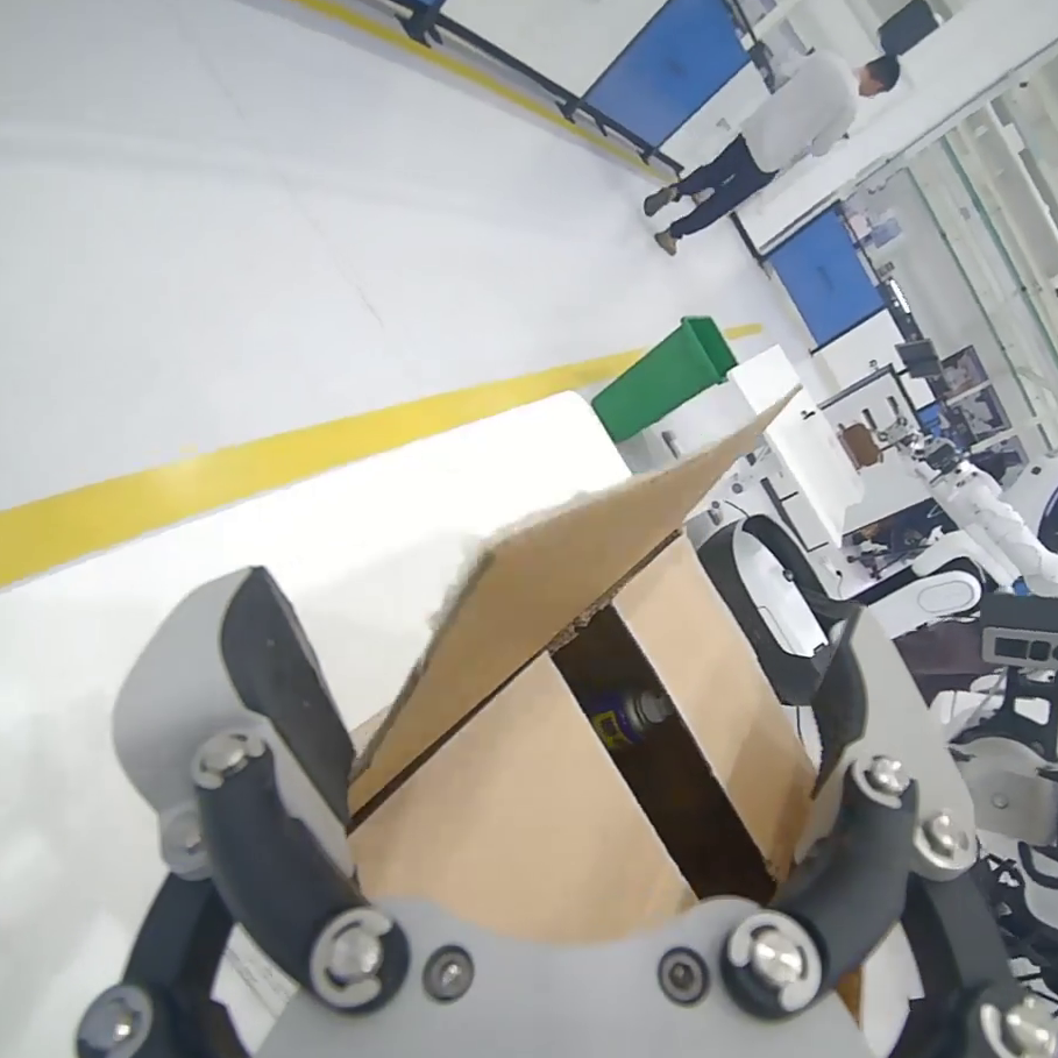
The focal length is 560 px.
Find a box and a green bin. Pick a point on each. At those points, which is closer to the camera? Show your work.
Box: at (491, 802), depth ≈ 18.8 cm
Green bin: at (694, 359), depth ≈ 180.8 cm
Depths: 18.8 < 180.8
Answer: box
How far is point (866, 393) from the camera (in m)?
2.951
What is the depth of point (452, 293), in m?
1.718
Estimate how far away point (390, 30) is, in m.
2.055
